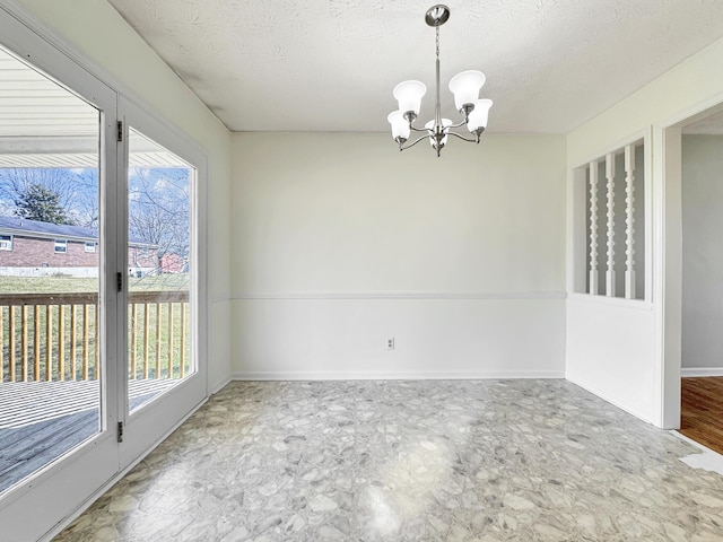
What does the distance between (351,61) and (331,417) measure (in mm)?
2521

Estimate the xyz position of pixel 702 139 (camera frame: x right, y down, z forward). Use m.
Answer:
(3.55, -1.37, 3.35)

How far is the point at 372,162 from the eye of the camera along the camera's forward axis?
3.26 meters

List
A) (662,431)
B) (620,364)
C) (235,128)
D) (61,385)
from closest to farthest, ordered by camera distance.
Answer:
(61,385), (662,431), (620,364), (235,128)

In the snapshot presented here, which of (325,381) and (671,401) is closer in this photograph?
(671,401)

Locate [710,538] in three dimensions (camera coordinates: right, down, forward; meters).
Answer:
(1.47, 1.13, 1.36)

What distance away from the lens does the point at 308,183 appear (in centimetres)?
326

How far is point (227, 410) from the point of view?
8.45 ft

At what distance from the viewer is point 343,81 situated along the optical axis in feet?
7.73

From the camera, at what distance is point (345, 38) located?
6.25ft

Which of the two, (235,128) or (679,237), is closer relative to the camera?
(679,237)

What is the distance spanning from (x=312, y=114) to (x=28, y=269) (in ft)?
7.46

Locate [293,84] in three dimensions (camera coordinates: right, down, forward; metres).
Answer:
(-0.51, -1.39, 2.39)

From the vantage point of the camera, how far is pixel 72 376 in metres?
1.54

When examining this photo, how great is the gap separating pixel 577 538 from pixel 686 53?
2821 mm

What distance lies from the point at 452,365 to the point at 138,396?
265cm

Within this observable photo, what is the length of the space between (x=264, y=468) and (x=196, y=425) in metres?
0.82

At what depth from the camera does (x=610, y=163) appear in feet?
9.21

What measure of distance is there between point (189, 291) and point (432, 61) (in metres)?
2.44

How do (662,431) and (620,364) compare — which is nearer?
(662,431)

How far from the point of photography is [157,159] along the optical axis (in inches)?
84.0

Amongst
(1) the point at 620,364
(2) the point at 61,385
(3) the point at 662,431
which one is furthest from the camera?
(1) the point at 620,364

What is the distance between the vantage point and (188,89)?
8.00ft
